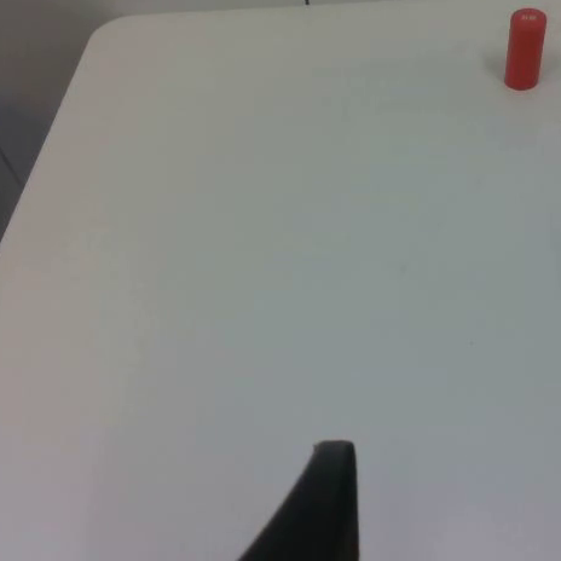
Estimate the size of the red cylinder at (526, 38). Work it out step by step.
True size: about 6.7 cm
Endpoints: (521, 90), (530, 8)
Size in the image = sqrt((530 - 521)^2 + (90 - 8)^2) = 82 px
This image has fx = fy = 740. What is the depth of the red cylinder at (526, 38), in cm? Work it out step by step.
Depth = focal length * true size / size in the image = 740 * 6.7 / 82 = 60.5 cm
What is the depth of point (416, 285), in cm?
50.4
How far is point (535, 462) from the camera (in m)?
0.416
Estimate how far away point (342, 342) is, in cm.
47.6
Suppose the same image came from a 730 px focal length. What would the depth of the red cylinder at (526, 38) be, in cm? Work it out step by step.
Depth = focal length * true size / size in the image = 730 * 6.7 / 82 = 59.6 cm
